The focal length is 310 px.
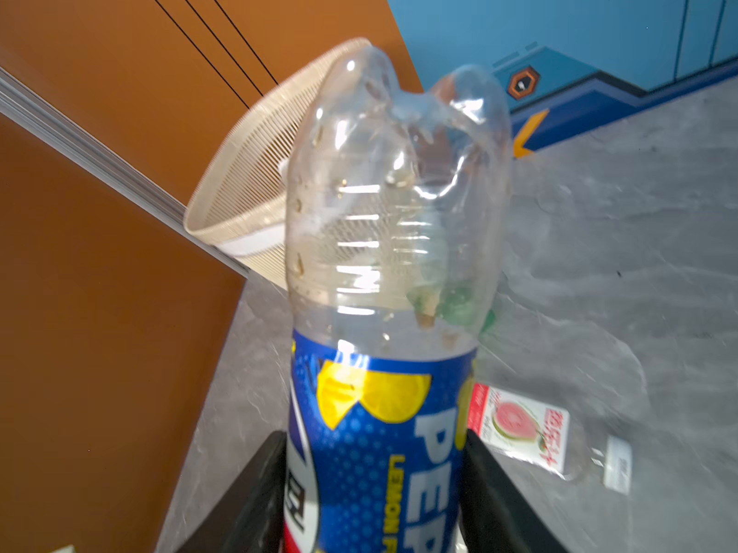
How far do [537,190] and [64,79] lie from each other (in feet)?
2.621

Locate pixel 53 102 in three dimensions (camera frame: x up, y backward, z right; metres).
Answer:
(0.293, -0.556, -0.565)

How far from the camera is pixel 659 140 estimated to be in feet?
1.379

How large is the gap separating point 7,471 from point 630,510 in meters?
0.790

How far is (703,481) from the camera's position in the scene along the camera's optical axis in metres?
0.265

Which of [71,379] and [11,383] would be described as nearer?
[11,383]

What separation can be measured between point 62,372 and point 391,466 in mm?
713

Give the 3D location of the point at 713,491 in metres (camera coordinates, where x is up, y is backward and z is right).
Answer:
(-0.167, -0.259, 0.286)

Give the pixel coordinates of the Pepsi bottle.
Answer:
(390, 215)

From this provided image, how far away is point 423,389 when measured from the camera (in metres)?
0.071

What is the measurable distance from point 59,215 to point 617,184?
924 mm

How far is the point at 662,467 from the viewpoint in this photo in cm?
28.0

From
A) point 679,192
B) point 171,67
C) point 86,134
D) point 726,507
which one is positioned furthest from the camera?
point 86,134

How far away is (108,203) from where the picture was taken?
2.108ft

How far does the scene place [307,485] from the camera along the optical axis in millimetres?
75

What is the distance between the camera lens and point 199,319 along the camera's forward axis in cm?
75.7

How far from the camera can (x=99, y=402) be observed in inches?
22.47

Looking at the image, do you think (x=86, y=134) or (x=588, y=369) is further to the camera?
(x=86, y=134)
